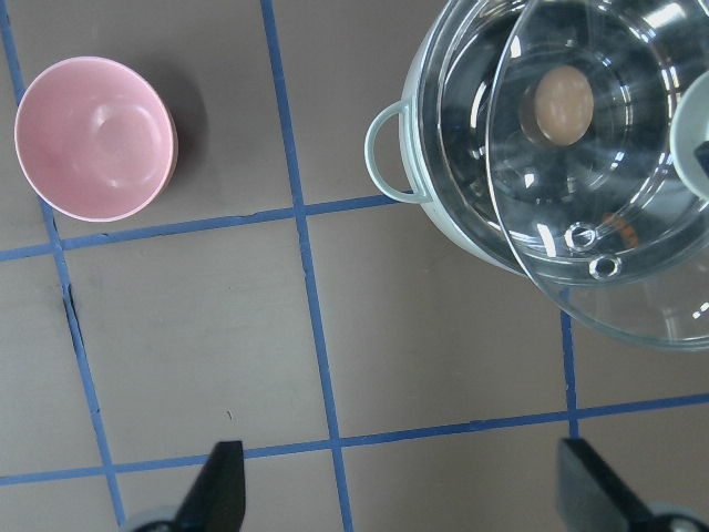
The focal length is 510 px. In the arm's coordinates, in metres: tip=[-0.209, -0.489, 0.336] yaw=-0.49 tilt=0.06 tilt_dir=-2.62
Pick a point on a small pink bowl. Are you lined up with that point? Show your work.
Small pink bowl: at (94, 130)
Going straight down, the gripper lands at: (381, 274)
Error right in the image ≈ -0.259 m
Error up in the image ≈ 0.136 m
Image right, in the arm's axes = (cos(yaw), sin(yaw)) = (cos(-0.49), sin(-0.49)) = (0.882, -0.471)
Image up, in the arm's axes = (-sin(yaw), cos(yaw)) = (0.471, 0.882)
Move = error right × image right + error up × image up = -0.259 × (0.882, -0.471) + 0.136 × (0.471, 0.882) = (-0.164, 0.242) m
New position = tip + move = (-0.209, -0.489) + (-0.164, 0.242) = (-0.373, -0.247) m
Length of the move = √((-0.164)² + 0.242²) = 0.292 m
Lined up (within 0.02 m)? 0.292 ≥ 0.02, so no
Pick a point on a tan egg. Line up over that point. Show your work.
Tan egg: at (562, 94)
Going straight down, the gripper lands at: (381, 274)
Error right in the image ≈ 0.137 m
Error up in the image ≈ 0.150 m
Image right, in the arm's axes = (cos(yaw), sin(yaw)) = (cos(-0.49), sin(-0.49)) = (0.882, -0.471)
Image up, in the arm's axes = (-sin(yaw), cos(yaw)) = (0.471, 0.882)
Move = error right × image right + error up × image up = 0.137 × (0.882, -0.471) + 0.150 × (0.471, 0.882) = (0.191, 0.068) m
New position = tip + move = (-0.209, -0.489) + (0.191, 0.068) = (-0.018, -0.421) m
Length of the move = √(0.191² + 0.068²) = 0.203 m
Lined up before the move (within 0.02 m)? 0.203 ≥ 0.02, so no
